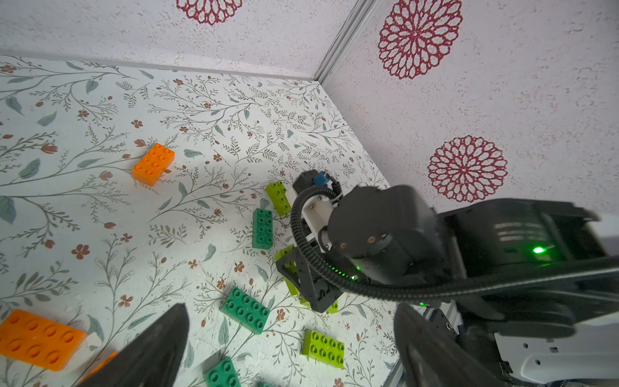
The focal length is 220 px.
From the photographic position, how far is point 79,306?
0.802 ft

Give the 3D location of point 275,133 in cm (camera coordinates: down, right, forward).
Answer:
(-13.5, -4.7, 54.3)

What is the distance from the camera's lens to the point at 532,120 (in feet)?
1.567

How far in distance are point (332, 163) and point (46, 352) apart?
56.1 cm

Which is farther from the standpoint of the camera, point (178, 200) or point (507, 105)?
point (507, 105)

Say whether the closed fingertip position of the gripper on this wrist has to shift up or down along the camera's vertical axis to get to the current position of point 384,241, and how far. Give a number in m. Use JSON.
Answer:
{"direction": "up", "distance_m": 0.020}

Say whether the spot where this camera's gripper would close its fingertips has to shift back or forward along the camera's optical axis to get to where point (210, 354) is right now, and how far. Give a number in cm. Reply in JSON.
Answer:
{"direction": "forward", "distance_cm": 18.3}

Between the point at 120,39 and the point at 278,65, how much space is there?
0.411 m

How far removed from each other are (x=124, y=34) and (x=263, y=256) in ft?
1.618

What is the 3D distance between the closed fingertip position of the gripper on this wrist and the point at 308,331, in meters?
0.292

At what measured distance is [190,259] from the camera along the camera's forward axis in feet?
1.050

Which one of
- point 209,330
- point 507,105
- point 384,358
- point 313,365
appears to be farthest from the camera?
point 507,105

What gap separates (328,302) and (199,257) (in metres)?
0.201

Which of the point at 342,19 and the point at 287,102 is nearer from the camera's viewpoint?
the point at 287,102

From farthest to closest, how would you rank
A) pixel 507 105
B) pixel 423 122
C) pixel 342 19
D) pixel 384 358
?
1. pixel 342 19
2. pixel 423 122
3. pixel 507 105
4. pixel 384 358

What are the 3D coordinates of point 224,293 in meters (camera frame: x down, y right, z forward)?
(0.142, -0.103, 0.320)

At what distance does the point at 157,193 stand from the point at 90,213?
8.2 centimetres

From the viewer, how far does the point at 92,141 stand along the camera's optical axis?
334mm

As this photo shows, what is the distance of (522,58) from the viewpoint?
0.467 metres

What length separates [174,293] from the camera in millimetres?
291

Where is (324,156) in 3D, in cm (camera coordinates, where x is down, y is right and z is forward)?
(-8.9, 8.2, 59.5)

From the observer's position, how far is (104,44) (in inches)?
16.74

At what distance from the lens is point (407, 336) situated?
8.4 centimetres

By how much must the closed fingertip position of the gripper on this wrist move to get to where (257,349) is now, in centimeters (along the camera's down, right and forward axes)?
(15.9, -5.2, 21.1)

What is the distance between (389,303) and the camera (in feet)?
1.495

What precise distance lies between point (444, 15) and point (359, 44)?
24.0 cm

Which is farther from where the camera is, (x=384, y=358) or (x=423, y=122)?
(x=423, y=122)
